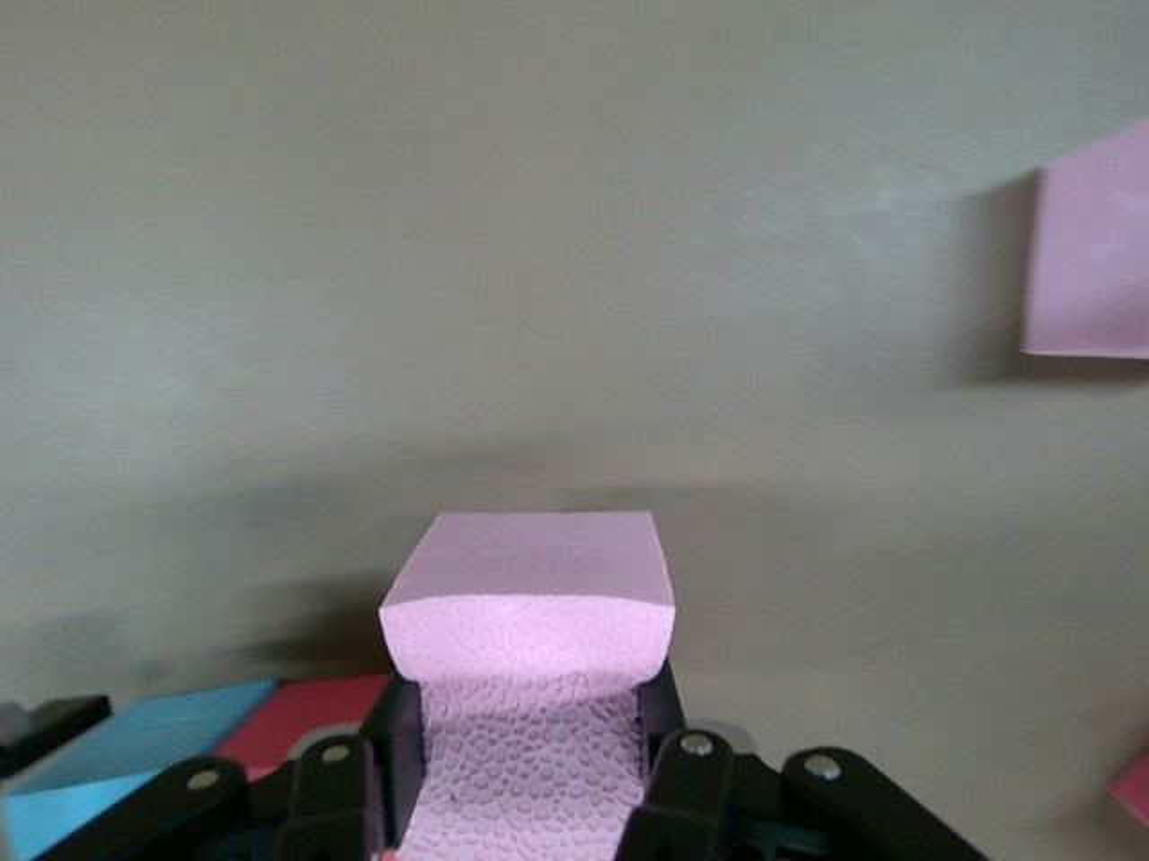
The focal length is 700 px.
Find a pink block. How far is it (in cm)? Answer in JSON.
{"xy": [1087, 304], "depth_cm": 20.3}
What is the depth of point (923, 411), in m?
0.239
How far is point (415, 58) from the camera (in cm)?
23.6
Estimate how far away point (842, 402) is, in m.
0.240
